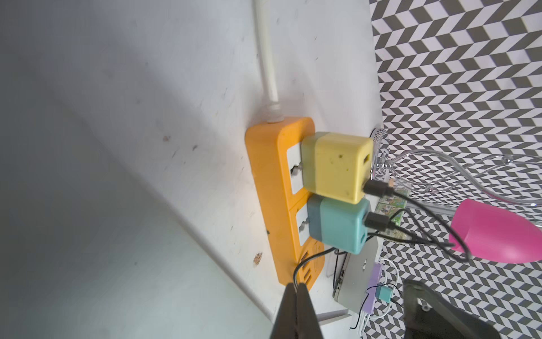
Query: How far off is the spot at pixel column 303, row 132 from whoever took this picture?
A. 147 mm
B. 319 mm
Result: A
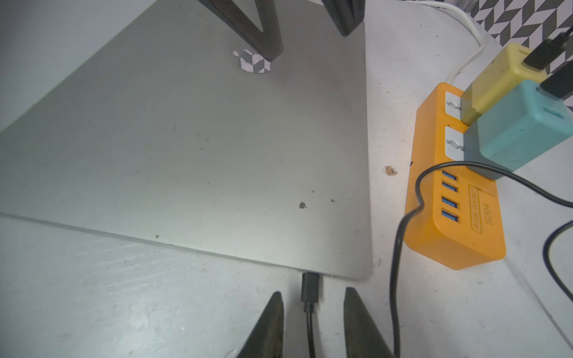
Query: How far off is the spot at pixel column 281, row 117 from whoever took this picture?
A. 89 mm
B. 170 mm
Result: B
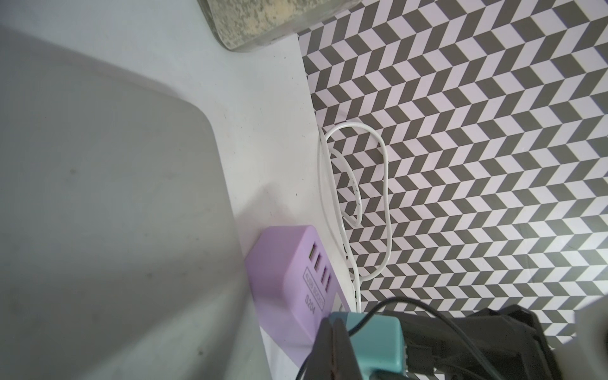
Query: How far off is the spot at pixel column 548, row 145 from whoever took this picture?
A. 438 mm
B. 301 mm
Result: B
